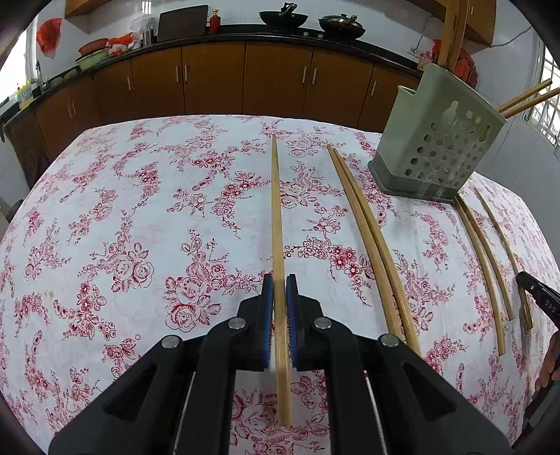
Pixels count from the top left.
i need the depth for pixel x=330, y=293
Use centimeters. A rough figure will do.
13 centimeters

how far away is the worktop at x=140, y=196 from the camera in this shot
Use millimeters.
162 millimeters

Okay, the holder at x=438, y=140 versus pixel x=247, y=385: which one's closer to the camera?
pixel x=247, y=385

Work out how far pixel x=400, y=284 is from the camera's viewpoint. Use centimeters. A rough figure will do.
13 centimeters

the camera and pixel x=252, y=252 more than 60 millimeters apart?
yep

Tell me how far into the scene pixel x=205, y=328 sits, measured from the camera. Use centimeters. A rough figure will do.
11 centimeters

